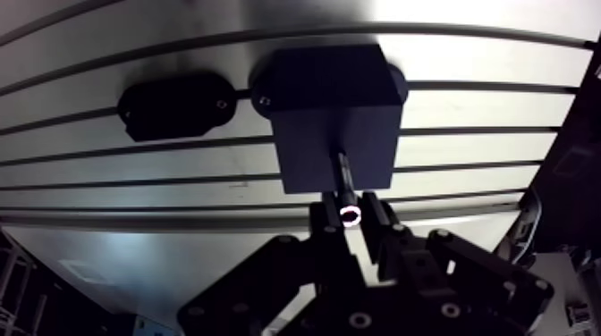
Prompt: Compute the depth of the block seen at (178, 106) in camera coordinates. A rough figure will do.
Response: ~252 mm

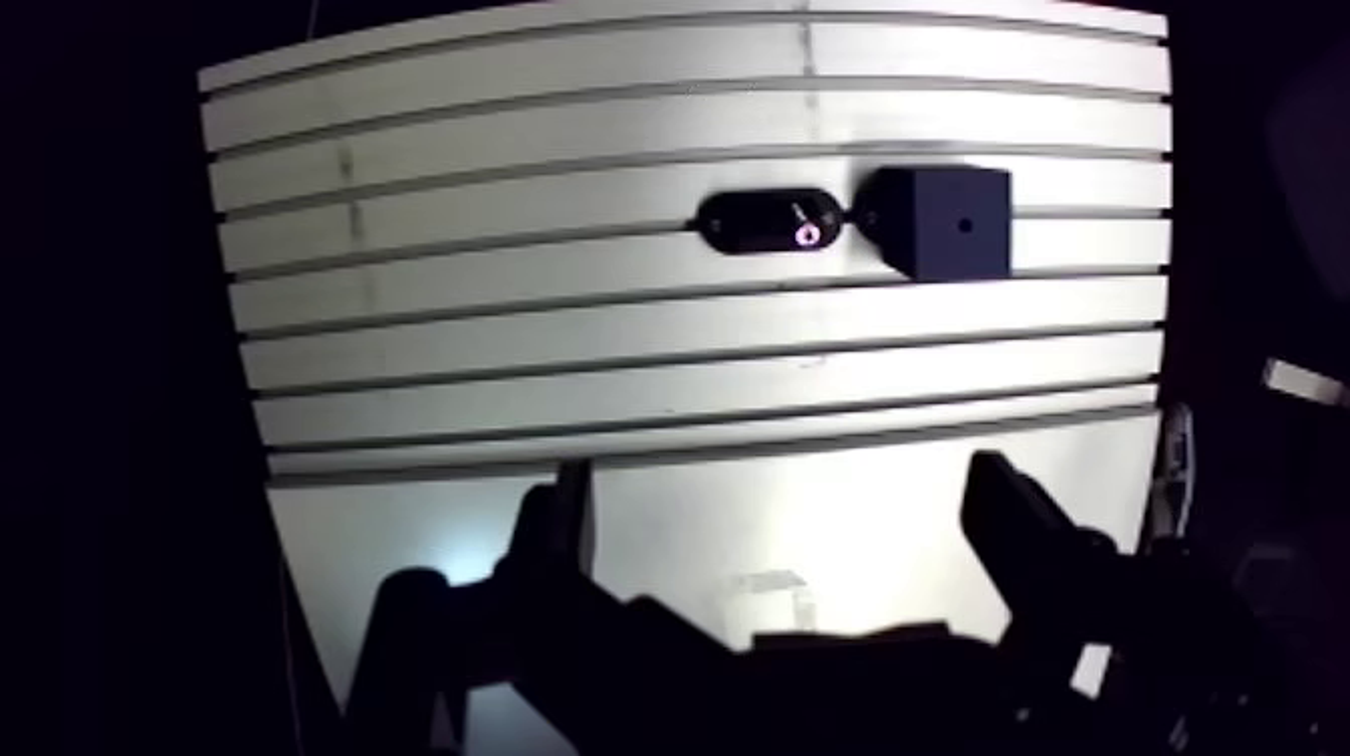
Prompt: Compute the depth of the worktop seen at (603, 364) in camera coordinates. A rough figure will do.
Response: ~586 mm

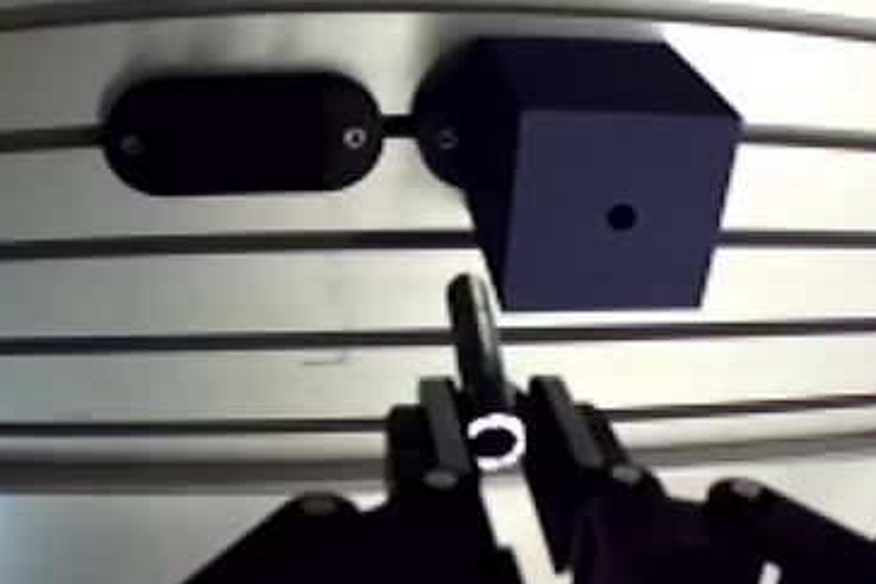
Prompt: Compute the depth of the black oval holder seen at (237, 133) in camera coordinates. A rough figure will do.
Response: ~326 mm

